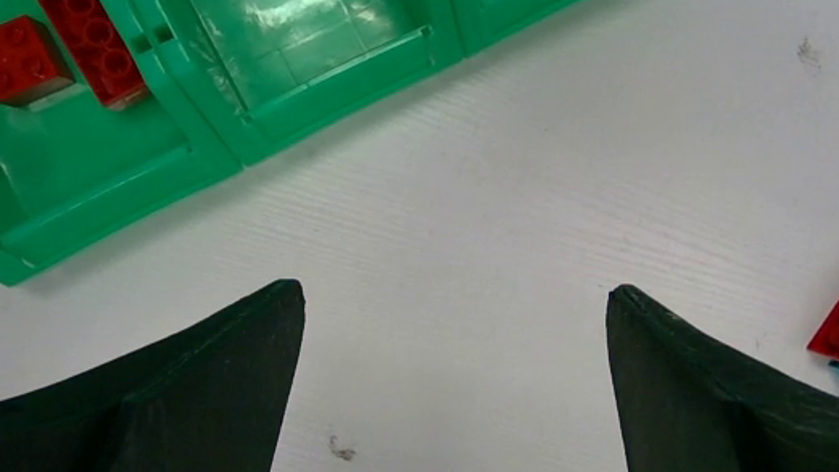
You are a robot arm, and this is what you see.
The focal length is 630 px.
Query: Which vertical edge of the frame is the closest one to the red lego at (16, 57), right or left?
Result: Left
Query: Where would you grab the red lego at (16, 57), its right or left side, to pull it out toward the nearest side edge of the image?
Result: Left
